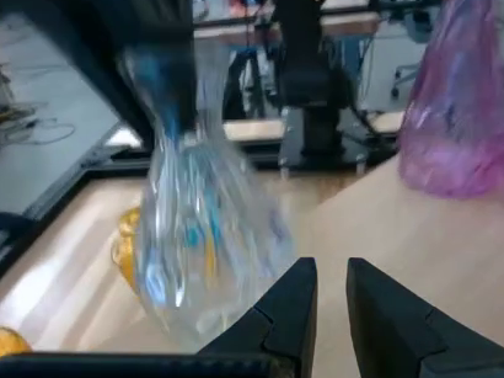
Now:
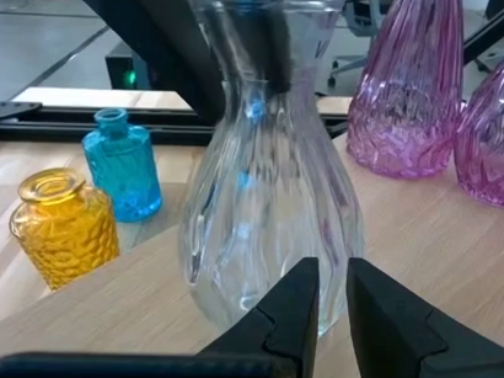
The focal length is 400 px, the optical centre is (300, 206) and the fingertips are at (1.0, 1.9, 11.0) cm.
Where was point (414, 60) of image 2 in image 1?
[457, 84]
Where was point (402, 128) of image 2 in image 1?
[449, 150]
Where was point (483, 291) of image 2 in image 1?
out of view
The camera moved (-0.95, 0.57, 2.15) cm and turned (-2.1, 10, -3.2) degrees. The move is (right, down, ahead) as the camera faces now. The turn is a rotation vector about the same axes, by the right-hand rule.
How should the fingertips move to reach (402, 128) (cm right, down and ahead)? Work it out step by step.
In image 1: (449, 150)
Lens distortion: small
Corrected for the turn = (449, 150) rotated by (2.1, -10, 3.2) degrees = (377, 144)
Shift in x = 377 - 402 = -25 px
Pixels from centre = 377 - 300 = 77 px
Depth = (focal length * move right - pixels from centre * move ahead) / shift = (400 * (-0.95) - 77 * 2.15) / (-25) = (-380 - 165.55) / (-25) = -545.55 / (-25) = 21.8 cm
Right of the camera = (x - centre x) * depth / focal length = (402 - 300) * 21.8 / 400 = 5.6 cm
Down from the camera = (y - centre y) * depth / focal length = (128 - 206) * 21.8 / 400 = -4.3 cm
From the fingertips = (right, down, depth) - fingertips = (5.6, -4.3, 21.8) - (1.0, 1.9, 11.0) = (4.6, -6.2, 10.8) cm
Is that point where the fingertips would close? no
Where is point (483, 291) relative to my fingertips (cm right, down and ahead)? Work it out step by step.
In image 1: out of view, so can't triangulate
Depth: about 17.4 cm
Right of the camera = (x - centre x) * depth / focal length = (483 - 300) * 17.4 / 400 = 8.0 cm
Down from the camera = (y - centre y) * depth / focal length = (291 - 206) * 17.4 / 400 = 3.7 cm
From the fingertips = (right, down, depth) - fingertips = (8.0, 3.7, 17.4) - (1.0, 1.9, 11.0) = (7.0, 1.8, 6.4) cm
Is that point where the fingertips would close? no
